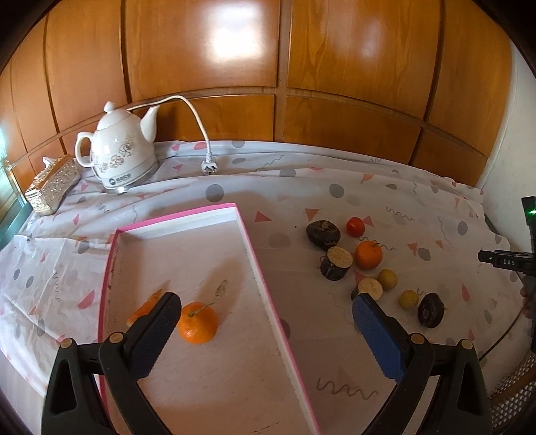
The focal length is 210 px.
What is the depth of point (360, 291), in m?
0.210
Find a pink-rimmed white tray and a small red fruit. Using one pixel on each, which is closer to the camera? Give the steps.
Pink-rimmed white tray: at (252, 259), depth ≈ 23.1 cm
Small red fruit: at (355, 227), depth ≈ 28.8 cm
Comparison: 23.1 < 28.8
Closer to the camera: pink-rimmed white tray
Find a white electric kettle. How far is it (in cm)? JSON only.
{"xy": [121, 157], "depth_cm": 31.5}
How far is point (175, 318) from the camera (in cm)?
9.6
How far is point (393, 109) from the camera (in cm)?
36.4
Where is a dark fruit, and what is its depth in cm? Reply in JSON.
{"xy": [431, 310], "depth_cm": 17.8}
